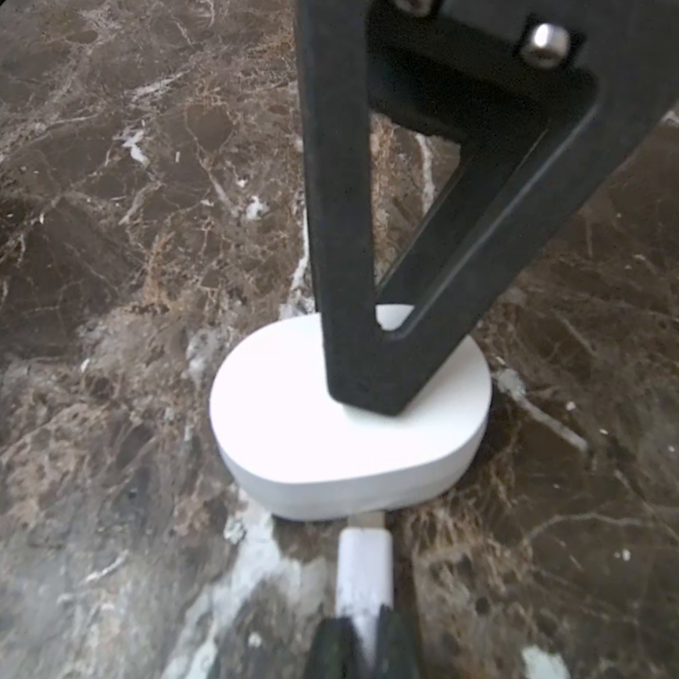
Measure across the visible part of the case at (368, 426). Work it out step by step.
True span ≈ 5.6 cm
Edge pixels: (209, 403), (480, 443)
Span in the image = √((480 - 209)² + (443 - 403)²) = 274 px
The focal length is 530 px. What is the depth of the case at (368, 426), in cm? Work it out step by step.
Distance = focal length × true span / span in the image = 530 × 5.6 / 274 = 10.8 cm
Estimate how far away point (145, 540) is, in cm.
11.6
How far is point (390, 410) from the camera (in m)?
0.10
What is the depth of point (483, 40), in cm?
7.8
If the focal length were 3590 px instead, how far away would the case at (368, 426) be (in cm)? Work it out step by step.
Distance = focal length × true span / span in the image = 3590 × 5.6 / 274 = 73.4 cm
